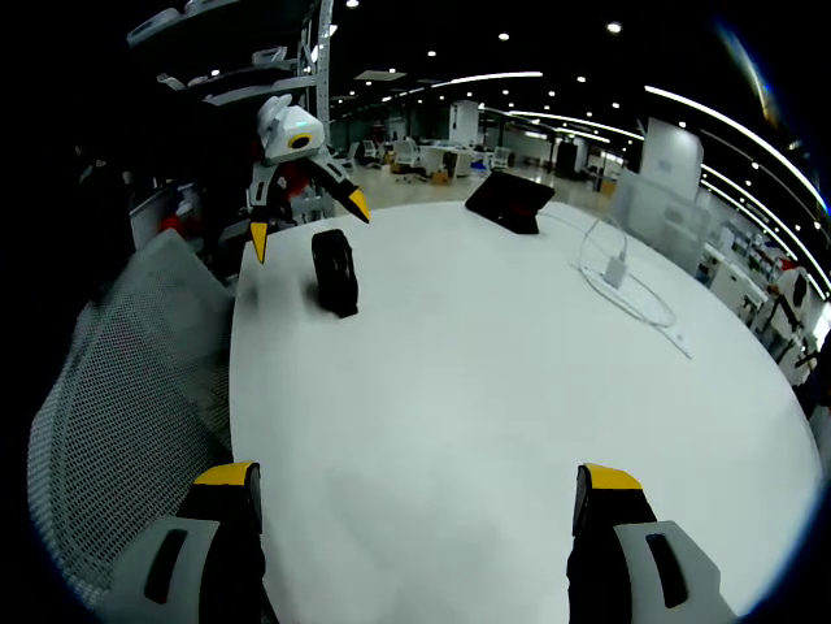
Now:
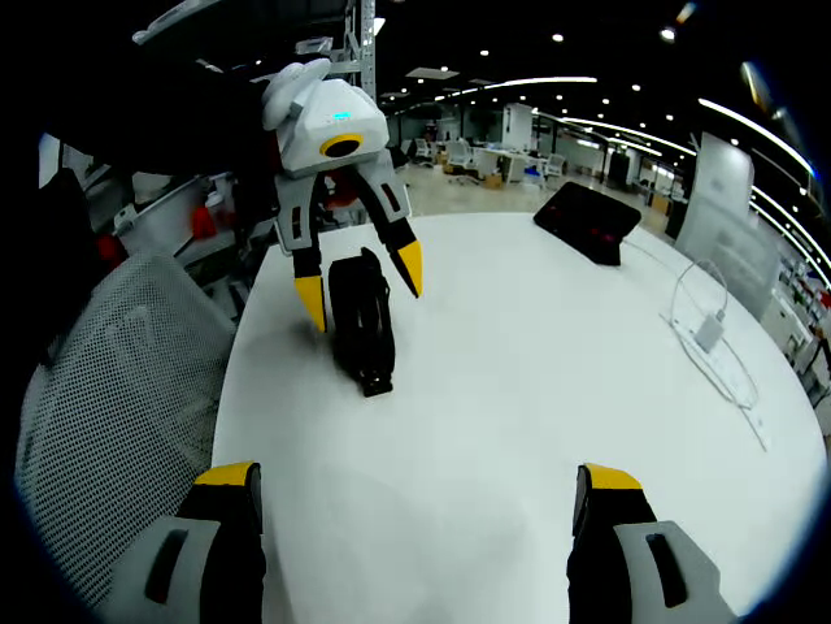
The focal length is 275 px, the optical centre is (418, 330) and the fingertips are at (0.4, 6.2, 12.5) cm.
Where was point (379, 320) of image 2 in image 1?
[347, 266]
